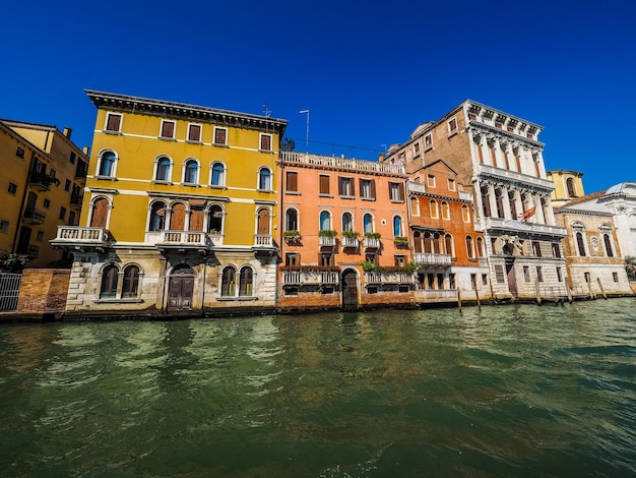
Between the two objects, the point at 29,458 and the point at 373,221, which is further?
the point at 373,221

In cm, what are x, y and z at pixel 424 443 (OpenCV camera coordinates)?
(140, 271, 372)

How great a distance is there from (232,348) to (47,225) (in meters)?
23.5

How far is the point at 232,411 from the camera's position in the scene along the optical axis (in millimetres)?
4715

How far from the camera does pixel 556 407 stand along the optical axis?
4781mm

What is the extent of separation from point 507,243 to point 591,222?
1528 cm

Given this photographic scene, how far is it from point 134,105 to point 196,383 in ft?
62.0

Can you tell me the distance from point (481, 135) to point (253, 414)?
32.0m

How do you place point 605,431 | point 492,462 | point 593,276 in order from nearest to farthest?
point 492,462
point 605,431
point 593,276

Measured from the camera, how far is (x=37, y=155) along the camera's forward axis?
69.7 feet

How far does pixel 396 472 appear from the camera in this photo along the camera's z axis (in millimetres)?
3172

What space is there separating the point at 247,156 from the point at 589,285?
37.2 m

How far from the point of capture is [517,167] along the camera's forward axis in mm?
30562

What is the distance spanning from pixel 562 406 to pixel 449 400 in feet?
6.06

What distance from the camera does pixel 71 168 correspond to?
25.2 m

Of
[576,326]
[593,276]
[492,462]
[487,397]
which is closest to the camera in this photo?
[492,462]

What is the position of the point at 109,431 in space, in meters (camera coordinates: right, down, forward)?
(-3.02, 2.78, 4.06)

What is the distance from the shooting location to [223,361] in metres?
7.65

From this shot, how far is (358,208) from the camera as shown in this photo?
21.4 meters

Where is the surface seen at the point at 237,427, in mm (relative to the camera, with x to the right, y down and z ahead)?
(-1204, 2810, 4191)

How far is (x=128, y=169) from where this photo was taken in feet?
57.0

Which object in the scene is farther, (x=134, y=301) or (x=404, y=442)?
(x=134, y=301)
